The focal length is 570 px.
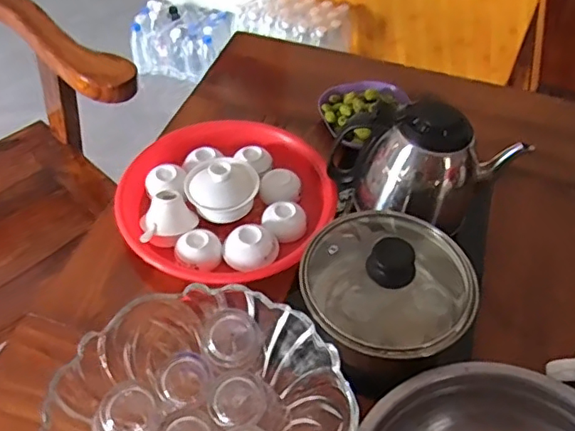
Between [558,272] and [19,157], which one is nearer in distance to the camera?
[558,272]

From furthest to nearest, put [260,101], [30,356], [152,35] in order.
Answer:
[152,35]
[260,101]
[30,356]

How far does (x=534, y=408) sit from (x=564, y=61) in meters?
0.861

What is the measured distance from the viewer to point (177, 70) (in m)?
1.995

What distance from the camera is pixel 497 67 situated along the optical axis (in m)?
1.678

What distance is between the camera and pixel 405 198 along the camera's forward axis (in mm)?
622

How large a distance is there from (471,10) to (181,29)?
920 millimetres

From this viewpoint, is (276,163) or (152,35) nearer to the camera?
(276,163)

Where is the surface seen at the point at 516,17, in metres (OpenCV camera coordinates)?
(0.622, -0.539, 1.556)

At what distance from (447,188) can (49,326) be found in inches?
17.75

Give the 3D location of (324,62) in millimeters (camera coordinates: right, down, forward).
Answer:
(59, -241, 898)

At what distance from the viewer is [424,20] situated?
1666mm

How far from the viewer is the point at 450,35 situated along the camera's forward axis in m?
1.662

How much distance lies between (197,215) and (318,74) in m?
0.339

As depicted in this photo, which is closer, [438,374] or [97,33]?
[438,374]

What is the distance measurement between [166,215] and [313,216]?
0.176 metres

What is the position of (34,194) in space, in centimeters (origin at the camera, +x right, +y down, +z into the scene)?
(-50.8, -4.2, 114.9)

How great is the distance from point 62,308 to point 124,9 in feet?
5.508

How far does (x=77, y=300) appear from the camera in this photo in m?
0.618

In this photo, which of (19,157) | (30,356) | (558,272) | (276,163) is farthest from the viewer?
(19,157)

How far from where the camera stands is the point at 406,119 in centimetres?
59.1

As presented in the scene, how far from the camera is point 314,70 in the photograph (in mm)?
882

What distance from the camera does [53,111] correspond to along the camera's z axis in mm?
1170
